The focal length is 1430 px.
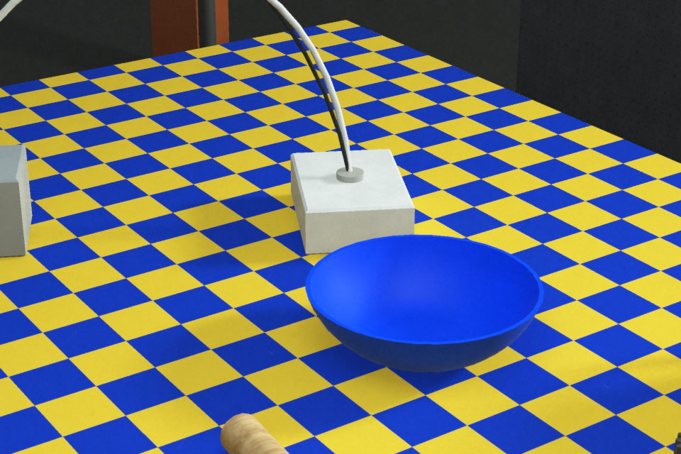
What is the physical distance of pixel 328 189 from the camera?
1.099 meters

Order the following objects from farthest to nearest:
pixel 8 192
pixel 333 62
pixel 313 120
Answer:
pixel 333 62 → pixel 313 120 → pixel 8 192

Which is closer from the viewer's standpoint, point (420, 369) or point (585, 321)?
point (420, 369)

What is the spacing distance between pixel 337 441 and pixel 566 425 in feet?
0.460

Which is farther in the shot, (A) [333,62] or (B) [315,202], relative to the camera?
(A) [333,62]

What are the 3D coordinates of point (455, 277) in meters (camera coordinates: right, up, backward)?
(0.081, -0.035, -1.001)

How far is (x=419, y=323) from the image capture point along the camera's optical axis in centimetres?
97.7

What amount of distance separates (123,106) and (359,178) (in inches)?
13.81

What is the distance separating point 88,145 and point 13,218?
9.07 inches

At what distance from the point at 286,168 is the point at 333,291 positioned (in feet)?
0.926

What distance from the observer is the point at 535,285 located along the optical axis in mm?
945

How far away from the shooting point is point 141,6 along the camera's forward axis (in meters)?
4.273

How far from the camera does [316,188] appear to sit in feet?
3.614

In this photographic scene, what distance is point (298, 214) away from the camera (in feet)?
3.691

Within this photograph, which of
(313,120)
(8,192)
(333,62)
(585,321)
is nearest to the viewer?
(585,321)

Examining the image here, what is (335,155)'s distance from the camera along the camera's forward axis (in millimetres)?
1162

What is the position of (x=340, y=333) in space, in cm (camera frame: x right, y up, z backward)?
(0.0, -6.7, -89.7)

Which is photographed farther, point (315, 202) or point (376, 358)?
point (315, 202)

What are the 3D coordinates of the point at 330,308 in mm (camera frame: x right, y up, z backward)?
(-6, -54, -959)

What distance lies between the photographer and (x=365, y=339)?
0.882 metres

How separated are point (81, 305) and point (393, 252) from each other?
0.223 meters

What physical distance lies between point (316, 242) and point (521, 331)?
0.224m

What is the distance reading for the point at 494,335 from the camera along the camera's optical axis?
0.879 metres
